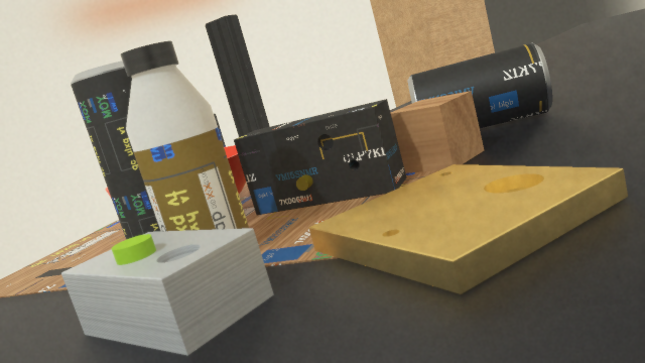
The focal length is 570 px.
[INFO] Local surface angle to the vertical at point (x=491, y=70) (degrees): 39°
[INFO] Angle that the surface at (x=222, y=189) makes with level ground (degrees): 90°
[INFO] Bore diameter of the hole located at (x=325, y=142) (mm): 12 millimeters
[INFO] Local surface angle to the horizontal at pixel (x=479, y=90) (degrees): 79°
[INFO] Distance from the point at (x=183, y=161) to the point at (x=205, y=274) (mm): 89 millimeters
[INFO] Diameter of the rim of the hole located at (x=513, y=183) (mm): 30 millimeters
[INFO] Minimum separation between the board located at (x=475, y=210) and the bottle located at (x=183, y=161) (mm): 44 millimeters
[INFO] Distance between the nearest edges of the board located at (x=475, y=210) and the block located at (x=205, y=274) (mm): 42 millimeters
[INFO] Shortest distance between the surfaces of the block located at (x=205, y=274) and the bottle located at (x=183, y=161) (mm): 7 millimeters
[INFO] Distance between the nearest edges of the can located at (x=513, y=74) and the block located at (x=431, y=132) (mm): 46 millimeters
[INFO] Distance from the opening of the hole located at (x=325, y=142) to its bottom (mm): 5 millimeters
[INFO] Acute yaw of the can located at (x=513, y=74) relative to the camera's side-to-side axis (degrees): 10°
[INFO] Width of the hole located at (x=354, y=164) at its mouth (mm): 8 millimeters
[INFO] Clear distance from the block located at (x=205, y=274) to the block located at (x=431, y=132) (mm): 197 millimeters
